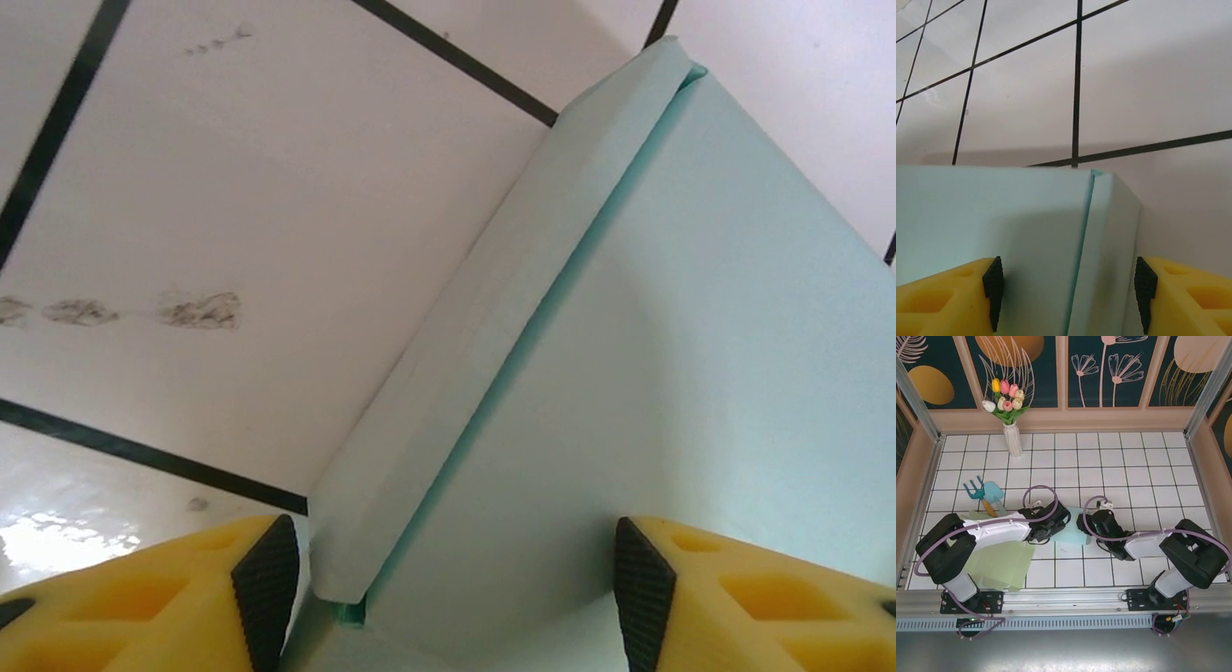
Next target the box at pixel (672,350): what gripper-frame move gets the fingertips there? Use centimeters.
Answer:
Right 3.7 centimeters / up 2.8 centimeters / forward 1.5 centimeters
